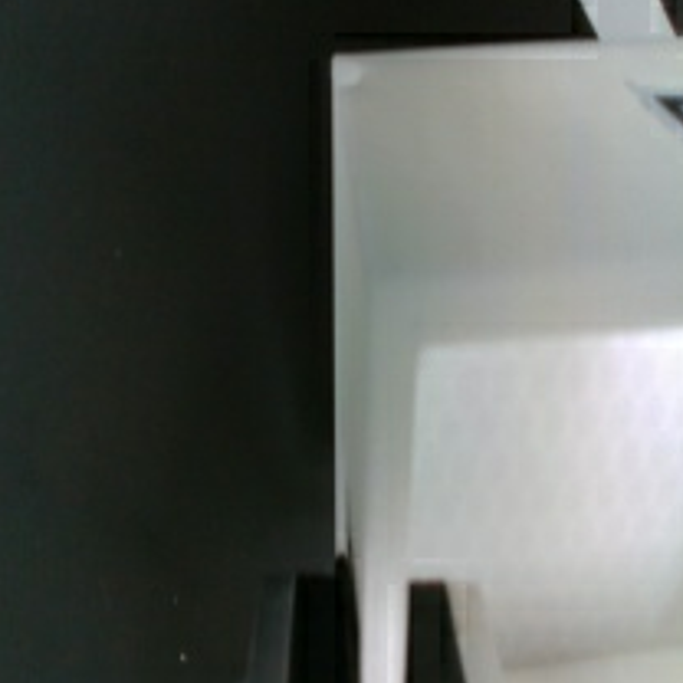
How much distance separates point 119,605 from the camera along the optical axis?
0.148 metres

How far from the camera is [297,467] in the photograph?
137 mm

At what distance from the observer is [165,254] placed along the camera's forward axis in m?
0.121

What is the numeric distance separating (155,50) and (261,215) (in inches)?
1.14

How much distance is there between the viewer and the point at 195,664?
15.5 centimetres

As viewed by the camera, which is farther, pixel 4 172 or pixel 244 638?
pixel 244 638

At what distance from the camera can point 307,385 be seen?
0.131m

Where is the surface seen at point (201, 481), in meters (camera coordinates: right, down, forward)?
(-0.037, 0.021, 0.138)

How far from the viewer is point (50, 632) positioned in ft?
0.491

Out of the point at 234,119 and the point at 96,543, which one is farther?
the point at 96,543

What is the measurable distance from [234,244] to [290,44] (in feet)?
0.095

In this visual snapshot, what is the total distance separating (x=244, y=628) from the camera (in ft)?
0.498

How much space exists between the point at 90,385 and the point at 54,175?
0.099 ft

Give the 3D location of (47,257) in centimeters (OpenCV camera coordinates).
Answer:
(-6.8, -1.1, 12.0)

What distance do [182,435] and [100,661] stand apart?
5.3 cm

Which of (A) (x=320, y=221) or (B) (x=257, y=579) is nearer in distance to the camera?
(A) (x=320, y=221)

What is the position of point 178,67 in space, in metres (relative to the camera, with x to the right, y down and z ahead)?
(-0.034, -0.033, 0.110)

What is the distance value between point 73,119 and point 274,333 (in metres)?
0.051

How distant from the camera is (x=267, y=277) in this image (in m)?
0.123

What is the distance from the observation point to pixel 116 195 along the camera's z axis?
0.117 metres

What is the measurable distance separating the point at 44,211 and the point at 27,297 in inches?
0.54
